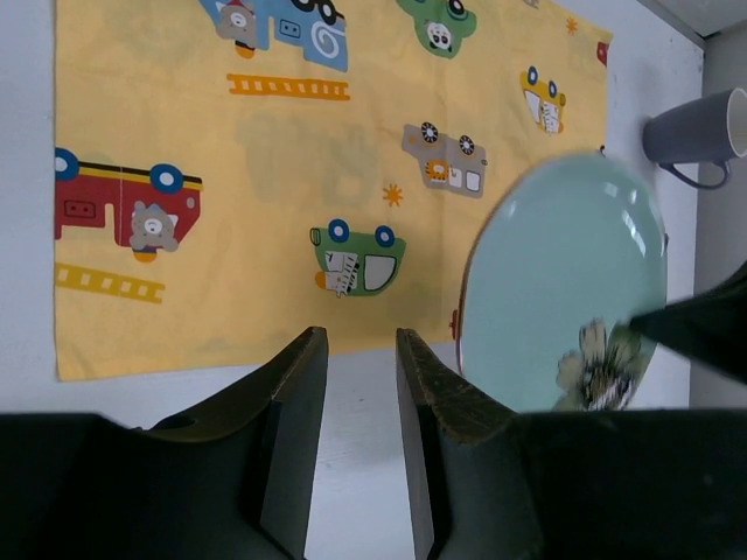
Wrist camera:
Operator: If the hand keeps moving straight where it points, how far until the fingertips are level with the plate near (x=566, y=263)?
Robot: Counting only the direction the gripper points, the plate near (x=566, y=263) is ahead of the jaw tips by 4.9 inches.
Operator: sideways offset the plate near (x=566, y=263) vs gripper
Robot: The lateral offset of the plate near (x=566, y=263) from the gripper fingertips is 5.3 inches to the right.
